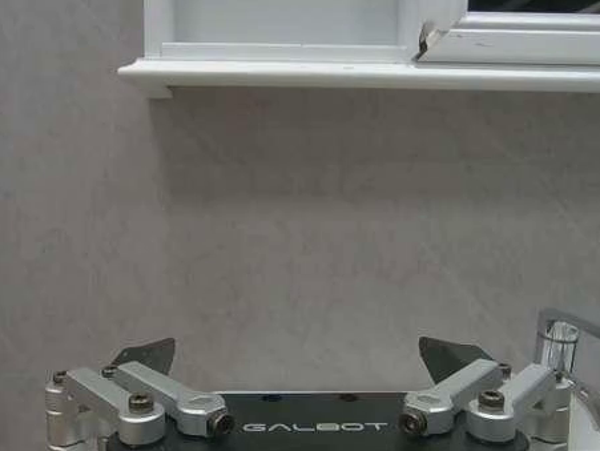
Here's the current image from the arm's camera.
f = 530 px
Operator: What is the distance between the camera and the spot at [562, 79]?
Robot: 526 mm
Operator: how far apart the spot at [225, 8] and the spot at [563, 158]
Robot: 449 mm
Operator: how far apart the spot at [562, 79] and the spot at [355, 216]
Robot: 261 mm
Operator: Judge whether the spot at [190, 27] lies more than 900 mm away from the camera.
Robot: no
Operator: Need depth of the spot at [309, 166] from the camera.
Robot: 633 mm
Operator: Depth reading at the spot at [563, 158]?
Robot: 652 mm
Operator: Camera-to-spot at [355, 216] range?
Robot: 643 mm
